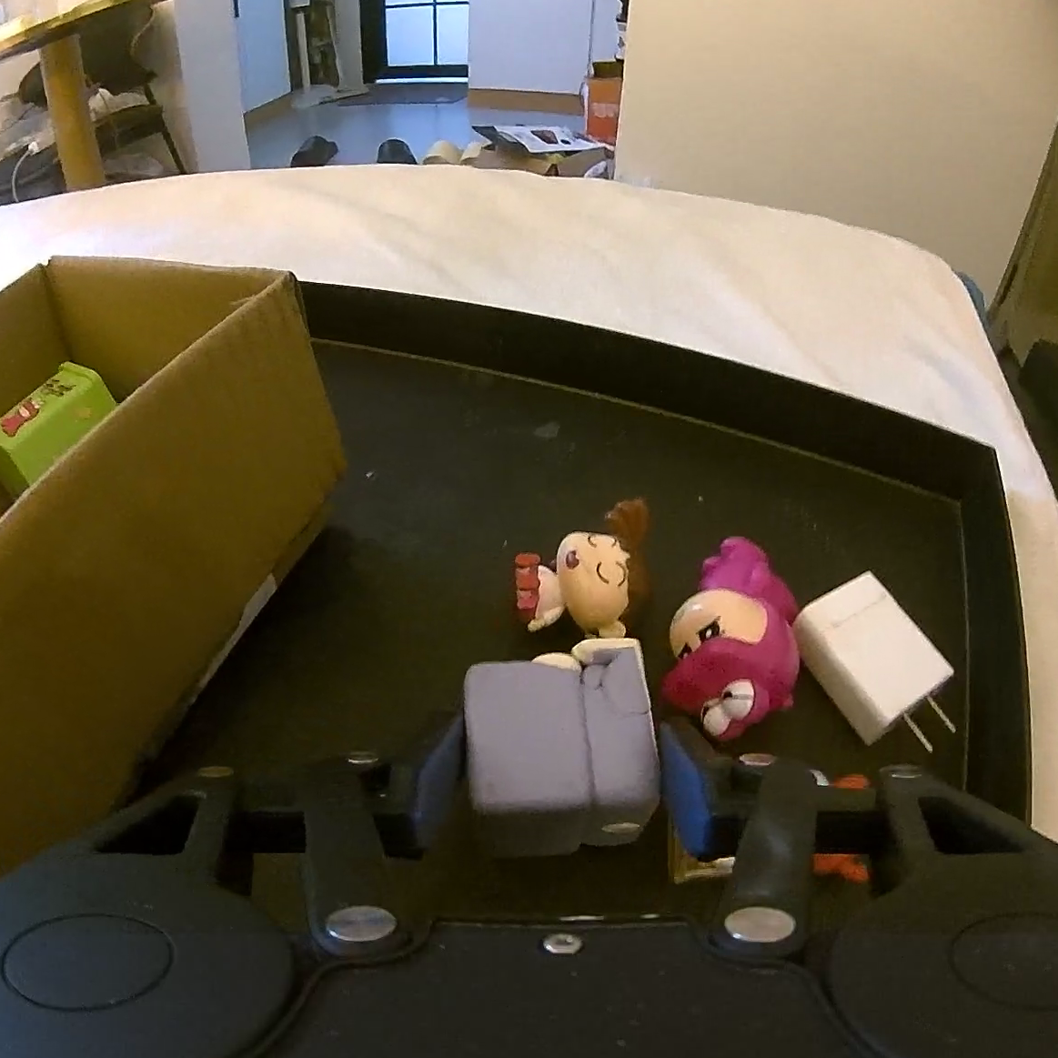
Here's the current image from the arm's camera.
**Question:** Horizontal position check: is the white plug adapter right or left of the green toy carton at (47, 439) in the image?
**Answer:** right

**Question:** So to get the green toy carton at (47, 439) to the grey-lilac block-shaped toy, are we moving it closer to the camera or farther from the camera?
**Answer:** closer

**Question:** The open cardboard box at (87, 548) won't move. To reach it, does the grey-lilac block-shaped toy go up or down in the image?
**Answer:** up

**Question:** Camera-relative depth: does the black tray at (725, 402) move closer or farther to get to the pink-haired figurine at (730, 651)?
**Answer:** closer

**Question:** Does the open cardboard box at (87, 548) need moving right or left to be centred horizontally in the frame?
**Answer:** right

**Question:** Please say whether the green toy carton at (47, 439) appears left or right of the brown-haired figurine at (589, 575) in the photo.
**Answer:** left

